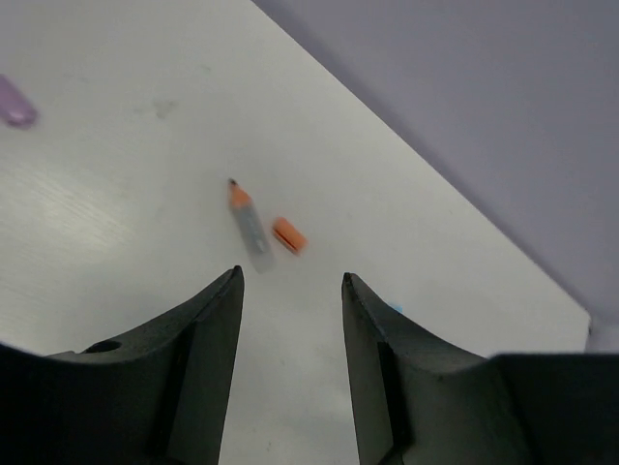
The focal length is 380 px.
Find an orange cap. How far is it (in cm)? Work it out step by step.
Location: (284, 232)
Edge pixels: (274, 223), (302, 247)
Span in the image = sqrt((302 - 274)**2 + (247 - 223)**2) = 37 px
Real span ~ 4.2 cm
Distance from the camera = focal length * real span / span in the image = 380 * 4.2 / 37 = 43.1 cm
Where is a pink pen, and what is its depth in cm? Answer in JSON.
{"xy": [17, 111], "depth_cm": 31.1}
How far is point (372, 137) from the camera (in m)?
0.510
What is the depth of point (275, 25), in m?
0.450
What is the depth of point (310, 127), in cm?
46.4
